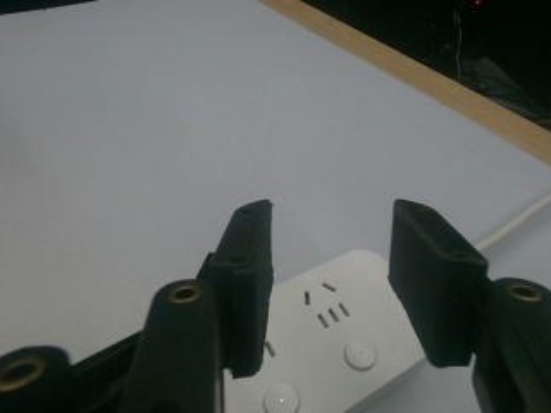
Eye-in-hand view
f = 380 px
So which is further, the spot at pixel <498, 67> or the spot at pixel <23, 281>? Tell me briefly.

The spot at pixel <498, 67> sits farther back.

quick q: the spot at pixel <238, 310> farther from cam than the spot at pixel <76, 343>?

No

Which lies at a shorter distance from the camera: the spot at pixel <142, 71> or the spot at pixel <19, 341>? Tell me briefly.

The spot at pixel <19, 341> is the nearer one.

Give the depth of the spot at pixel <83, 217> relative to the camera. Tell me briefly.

251mm, roughly.

